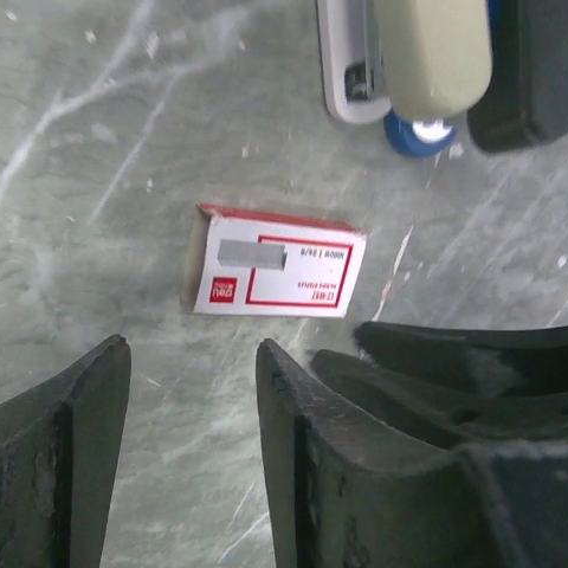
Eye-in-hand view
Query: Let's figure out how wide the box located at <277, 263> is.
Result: About 4 cm.
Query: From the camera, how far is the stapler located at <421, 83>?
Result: About 15 cm.
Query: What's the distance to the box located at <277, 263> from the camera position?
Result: About 19 cm.
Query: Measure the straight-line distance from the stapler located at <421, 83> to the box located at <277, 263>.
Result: About 8 cm.
